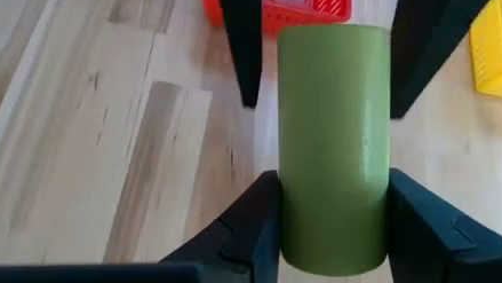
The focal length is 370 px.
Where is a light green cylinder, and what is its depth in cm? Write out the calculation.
Pixel: (334, 112)
Endpoints: (333, 24), (333, 275)
Size in pixels = 275 - 24 = 251 px
True size ≈ 6.1 cm
Depth = focal length * true size / size in pixels = 370 * 6.1 / 251 = 9.0 cm
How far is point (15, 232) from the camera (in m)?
0.219
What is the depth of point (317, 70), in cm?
8.9
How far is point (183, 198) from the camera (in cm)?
24.9
